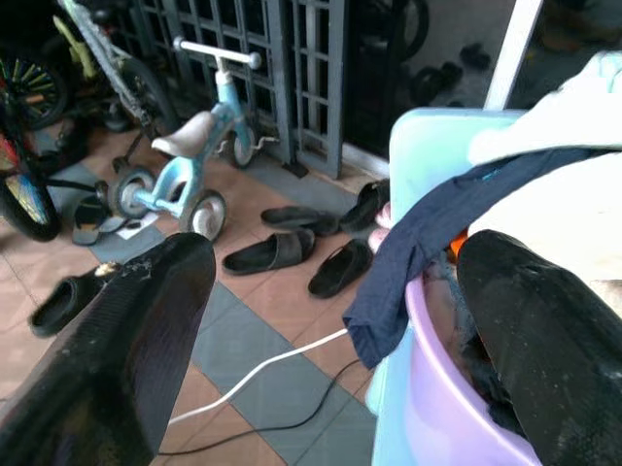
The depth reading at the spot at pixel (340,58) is 105.4 cm.
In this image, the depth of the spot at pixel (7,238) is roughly 121.4 cm.
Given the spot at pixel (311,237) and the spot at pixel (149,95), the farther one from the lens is the spot at pixel (149,95).
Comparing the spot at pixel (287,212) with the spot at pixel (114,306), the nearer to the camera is the spot at pixel (114,306).
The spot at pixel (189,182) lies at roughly 115.7 cm from the camera.
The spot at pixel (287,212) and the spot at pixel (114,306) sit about 113.2 cm from each other.
